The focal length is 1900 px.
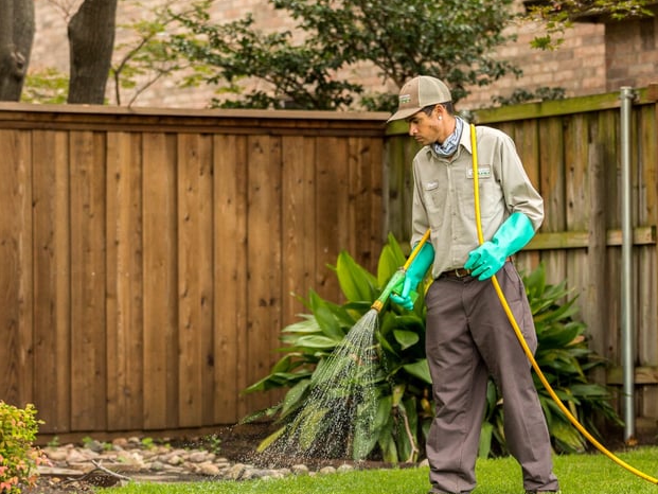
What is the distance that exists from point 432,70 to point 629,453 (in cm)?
878

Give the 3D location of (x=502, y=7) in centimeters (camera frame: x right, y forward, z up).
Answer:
(179, 1961, 247)

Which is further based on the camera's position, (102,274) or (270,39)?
(270,39)

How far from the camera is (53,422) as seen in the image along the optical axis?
13.4 meters

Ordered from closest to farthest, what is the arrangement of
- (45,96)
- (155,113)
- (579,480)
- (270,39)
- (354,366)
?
1. (579,480)
2. (354,366)
3. (155,113)
4. (270,39)
5. (45,96)

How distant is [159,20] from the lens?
2552 cm

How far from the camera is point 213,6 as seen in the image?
2722 cm

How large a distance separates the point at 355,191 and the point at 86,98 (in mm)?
3022

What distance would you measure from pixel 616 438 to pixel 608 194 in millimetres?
1595

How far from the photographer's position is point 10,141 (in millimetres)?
13298

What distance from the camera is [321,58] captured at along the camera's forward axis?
1927 cm

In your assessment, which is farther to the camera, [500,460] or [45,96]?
[45,96]

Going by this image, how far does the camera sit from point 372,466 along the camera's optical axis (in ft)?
37.9

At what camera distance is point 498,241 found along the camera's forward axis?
849cm

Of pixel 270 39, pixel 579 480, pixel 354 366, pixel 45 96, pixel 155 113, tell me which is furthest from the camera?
pixel 45 96

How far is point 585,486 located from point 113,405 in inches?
204

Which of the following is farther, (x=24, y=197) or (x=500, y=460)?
(x=24, y=197)

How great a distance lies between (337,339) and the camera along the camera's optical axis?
41.1ft

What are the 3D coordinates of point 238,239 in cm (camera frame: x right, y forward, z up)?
(-67, 1419, 6)

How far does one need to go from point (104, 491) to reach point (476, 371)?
6.62 ft

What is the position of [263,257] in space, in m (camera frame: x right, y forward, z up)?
(-0.49, 14.31, -0.08)

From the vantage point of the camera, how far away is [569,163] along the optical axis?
12.9m

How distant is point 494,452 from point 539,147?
90.2 inches
